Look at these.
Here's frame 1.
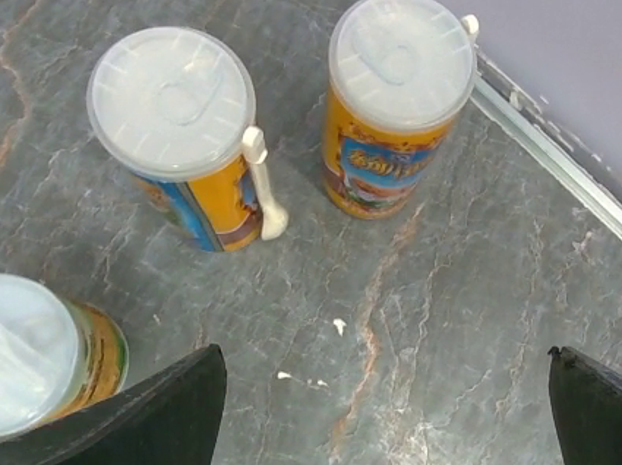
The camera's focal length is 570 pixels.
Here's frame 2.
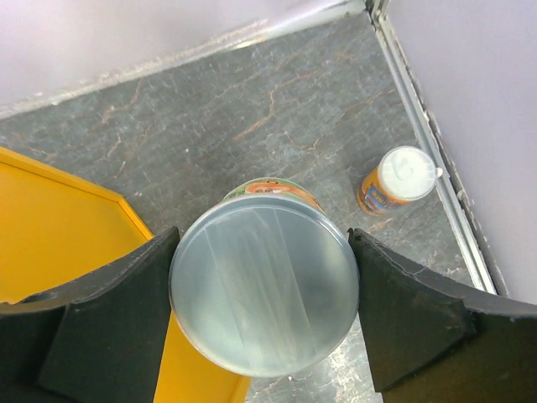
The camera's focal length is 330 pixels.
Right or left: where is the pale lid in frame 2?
Right

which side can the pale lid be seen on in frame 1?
Left

